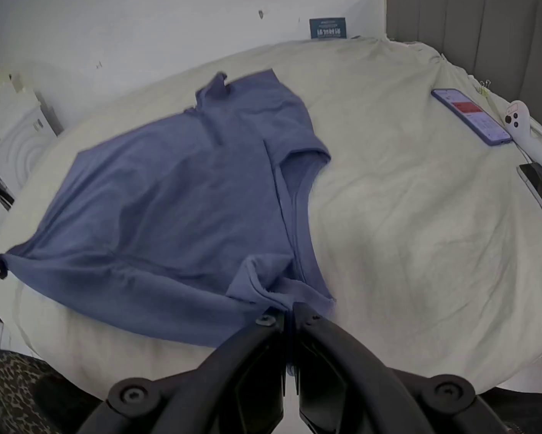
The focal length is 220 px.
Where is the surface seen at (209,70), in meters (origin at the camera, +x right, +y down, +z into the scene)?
(-0.235, -0.523, 0.658)

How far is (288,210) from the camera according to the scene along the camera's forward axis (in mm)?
204

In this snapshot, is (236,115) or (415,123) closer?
(415,123)

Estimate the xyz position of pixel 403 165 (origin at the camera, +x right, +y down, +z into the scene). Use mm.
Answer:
(148, -57, 209)

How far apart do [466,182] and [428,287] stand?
0.457 ft

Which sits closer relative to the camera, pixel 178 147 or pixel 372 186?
pixel 372 186

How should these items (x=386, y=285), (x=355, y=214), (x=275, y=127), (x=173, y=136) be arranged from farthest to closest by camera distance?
(x=173, y=136) → (x=275, y=127) → (x=355, y=214) → (x=386, y=285)

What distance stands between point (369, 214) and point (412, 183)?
0.217 ft

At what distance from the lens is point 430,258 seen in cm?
14.7

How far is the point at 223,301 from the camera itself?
6.32 inches

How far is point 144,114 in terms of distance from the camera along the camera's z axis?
49.8cm

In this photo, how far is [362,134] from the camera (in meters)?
0.25

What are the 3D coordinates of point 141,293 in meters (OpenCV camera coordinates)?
(-0.123, 0.072, 0.177)

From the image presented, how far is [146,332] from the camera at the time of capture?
0.527 ft

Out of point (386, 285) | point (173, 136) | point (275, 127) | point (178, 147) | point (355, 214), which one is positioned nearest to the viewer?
point (386, 285)

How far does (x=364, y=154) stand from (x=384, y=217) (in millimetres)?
90

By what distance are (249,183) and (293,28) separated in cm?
102.3

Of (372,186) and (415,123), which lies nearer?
(372,186)

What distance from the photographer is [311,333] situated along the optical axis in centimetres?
7.4

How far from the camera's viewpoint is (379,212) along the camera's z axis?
18.5cm

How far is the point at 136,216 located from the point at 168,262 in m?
0.09

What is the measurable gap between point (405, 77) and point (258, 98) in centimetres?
30.6

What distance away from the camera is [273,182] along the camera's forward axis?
0.23m
